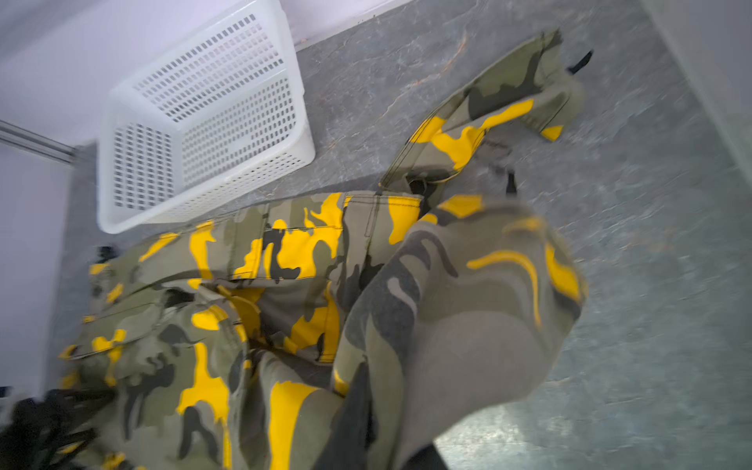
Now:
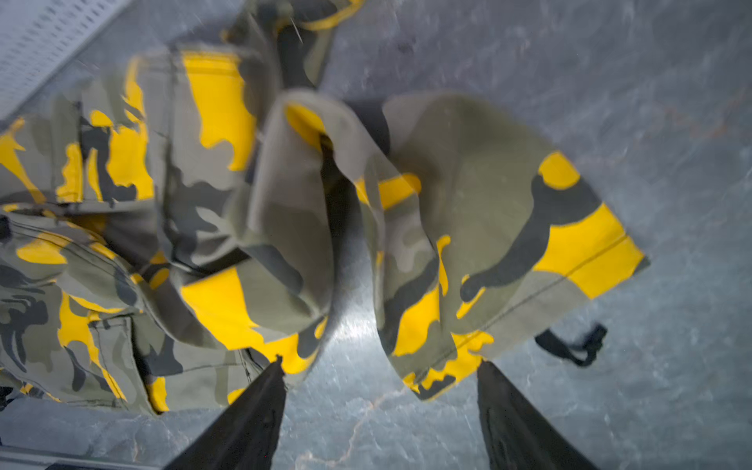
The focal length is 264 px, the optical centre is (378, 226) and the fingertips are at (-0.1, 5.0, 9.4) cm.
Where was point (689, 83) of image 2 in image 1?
[642, 222]
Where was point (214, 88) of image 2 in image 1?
[404, 212]
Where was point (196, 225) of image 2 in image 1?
[380, 290]
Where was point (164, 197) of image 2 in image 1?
[361, 272]
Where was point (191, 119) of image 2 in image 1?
[386, 228]
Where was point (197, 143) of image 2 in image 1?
[387, 241]
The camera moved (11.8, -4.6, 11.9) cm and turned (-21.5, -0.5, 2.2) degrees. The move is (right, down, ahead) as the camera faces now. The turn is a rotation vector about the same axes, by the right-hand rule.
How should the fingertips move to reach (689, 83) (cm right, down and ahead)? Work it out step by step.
Match in image 1: (642, 222)
Lens distortion: small, but non-square pixels can throw off triangulation
Depth ≈ 15.3 cm
Right of the camera ≈ 18.1 cm
Down from the camera ≈ -7.8 cm
Offset = (right, down, depth) − fingertips = (18.1, -7.8, 15.3) − (-0.1, 5.0, 9.4) = (18.2, -12.8, 5.9) cm
If I closed now, would that point be between the fingertips? no
